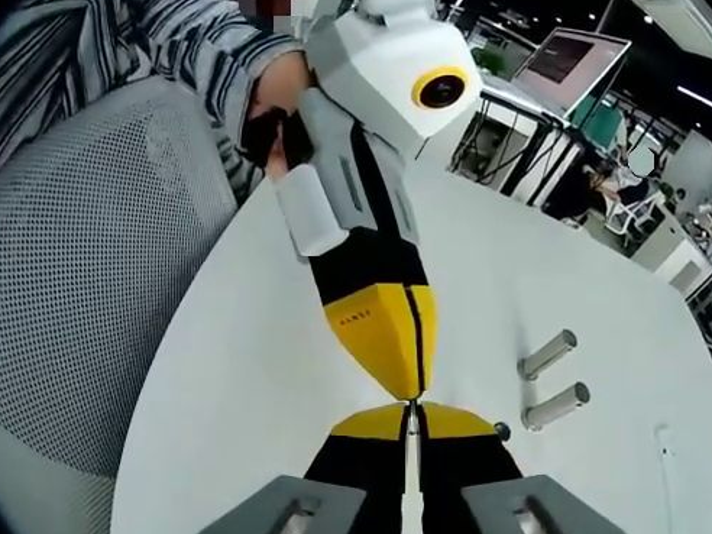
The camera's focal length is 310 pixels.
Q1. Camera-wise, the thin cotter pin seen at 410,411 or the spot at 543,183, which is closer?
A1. The thin cotter pin seen at 410,411

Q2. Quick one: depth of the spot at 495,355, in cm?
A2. 25.9 centimeters

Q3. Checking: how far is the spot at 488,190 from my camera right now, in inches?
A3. 19.8 inches

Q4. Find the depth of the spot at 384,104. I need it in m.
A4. 0.126 meters

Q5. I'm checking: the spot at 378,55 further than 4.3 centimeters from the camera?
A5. Yes

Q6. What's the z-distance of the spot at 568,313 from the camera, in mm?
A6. 330 millimeters

